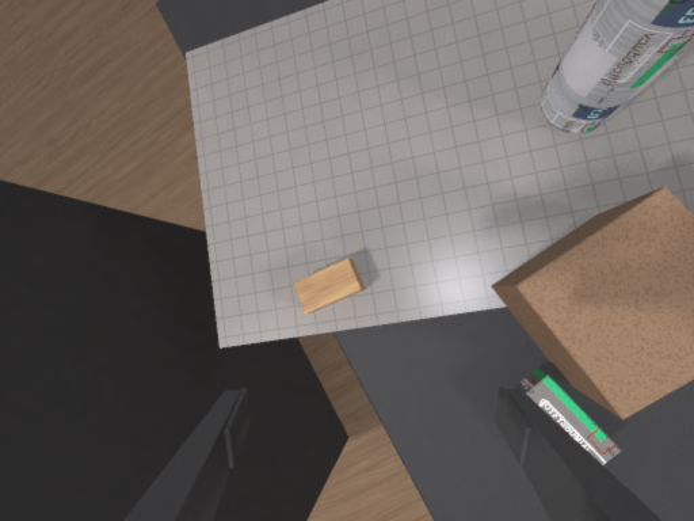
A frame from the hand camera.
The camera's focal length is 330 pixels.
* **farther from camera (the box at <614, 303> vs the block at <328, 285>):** the block
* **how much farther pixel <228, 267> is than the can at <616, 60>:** 5 inches
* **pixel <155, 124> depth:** 49 inches
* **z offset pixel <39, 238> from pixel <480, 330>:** 8 inches
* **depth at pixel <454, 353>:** 10 inches
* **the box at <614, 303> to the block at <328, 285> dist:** 7 inches
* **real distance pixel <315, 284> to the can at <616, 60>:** 9 inches
